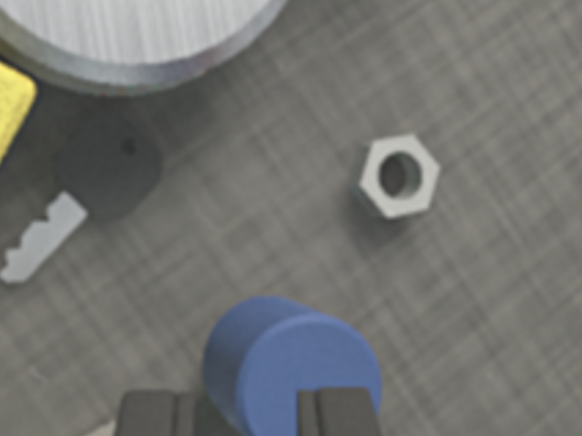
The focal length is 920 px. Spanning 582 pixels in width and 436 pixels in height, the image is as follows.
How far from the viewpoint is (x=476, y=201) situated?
0.26 m

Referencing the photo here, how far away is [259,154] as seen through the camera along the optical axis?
9.34 inches

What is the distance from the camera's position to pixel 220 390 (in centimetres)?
21.5

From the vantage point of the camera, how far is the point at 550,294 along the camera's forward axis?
10.40 inches

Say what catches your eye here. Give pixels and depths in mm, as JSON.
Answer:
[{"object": "cylinder", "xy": [278, 363], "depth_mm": 202}, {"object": "nut", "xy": [415, 176], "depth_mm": 244}, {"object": "key", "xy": [89, 187], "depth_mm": 221}]

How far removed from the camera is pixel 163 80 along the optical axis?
0.648 ft
